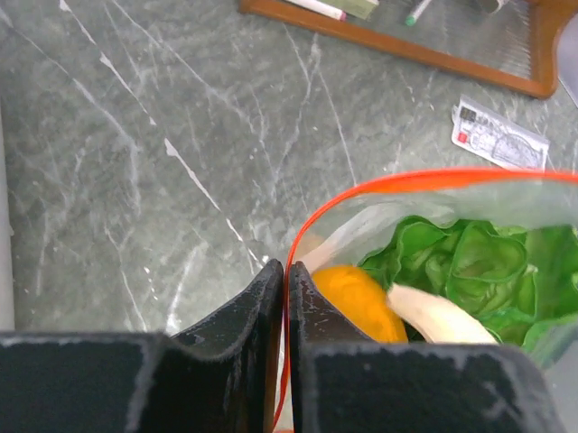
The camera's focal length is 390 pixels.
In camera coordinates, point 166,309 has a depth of 16.4 in.
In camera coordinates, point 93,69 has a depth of 17.0 in.
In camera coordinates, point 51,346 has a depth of 1.4 in.
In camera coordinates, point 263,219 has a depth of 18.1 in.
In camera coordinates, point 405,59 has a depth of 21.9 in.
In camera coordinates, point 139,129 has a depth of 17.2 in.
